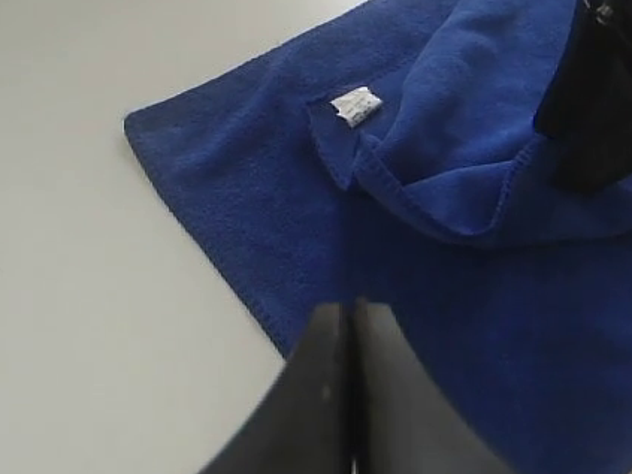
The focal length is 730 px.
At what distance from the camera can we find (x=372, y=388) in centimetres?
9.1

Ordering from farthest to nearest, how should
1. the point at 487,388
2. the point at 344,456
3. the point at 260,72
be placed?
the point at 260,72, the point at 487,388, the point at 344,456

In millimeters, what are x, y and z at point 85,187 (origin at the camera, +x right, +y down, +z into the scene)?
(-120, -26, 388)

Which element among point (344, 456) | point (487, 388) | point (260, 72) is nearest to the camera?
point (344, 456)

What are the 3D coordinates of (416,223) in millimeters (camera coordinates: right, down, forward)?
(50, -7, 364)

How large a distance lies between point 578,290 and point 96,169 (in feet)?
0.836

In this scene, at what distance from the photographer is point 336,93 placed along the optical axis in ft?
1.367

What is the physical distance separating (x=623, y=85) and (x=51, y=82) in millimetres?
309

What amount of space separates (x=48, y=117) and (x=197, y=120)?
0.270 feet

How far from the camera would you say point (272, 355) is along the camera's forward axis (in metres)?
0.344

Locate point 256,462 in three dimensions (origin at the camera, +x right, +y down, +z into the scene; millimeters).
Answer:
(-6, 22, 77)

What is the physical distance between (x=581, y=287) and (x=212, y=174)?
0.196 metres

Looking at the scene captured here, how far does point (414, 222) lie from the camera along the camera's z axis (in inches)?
14.34

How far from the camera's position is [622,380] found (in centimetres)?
34.2

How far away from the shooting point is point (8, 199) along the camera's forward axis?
38.2cm

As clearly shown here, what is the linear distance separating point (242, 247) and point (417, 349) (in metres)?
0.098

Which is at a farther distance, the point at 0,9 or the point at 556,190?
the point at 0,9

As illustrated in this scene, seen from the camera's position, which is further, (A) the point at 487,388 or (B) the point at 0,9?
(B) the point at 0,9

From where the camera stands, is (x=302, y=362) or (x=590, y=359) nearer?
(x=302, y=362)

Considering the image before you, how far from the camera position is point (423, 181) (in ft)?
1.266

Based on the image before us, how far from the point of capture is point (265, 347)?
34.6cm

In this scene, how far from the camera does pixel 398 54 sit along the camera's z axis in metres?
0.436

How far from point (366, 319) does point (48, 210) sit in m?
0.306
